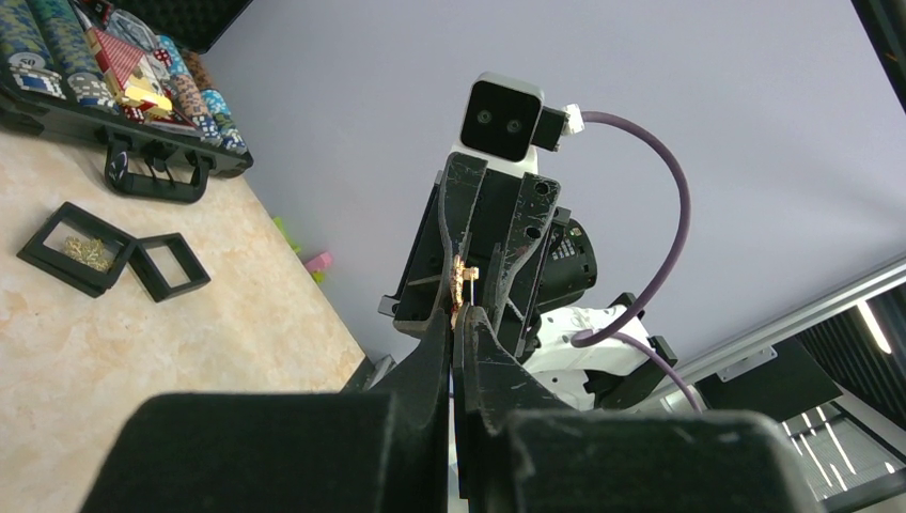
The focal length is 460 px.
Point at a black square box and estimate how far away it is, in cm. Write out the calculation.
Position in the image: (142, 264)
Endpoints: (147, 237), (184, 293)
Span in pixels = √((184 - 147)² + (293 - 237)²) = 67 px
Actual span ≈ 7.4 cm
Depth = focal length × actual span / span in pixels = 460 × 7.4 / 67 = 50.8 cm
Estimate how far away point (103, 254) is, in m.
0.453
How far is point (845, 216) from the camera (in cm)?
74.7
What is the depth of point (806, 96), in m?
0.712
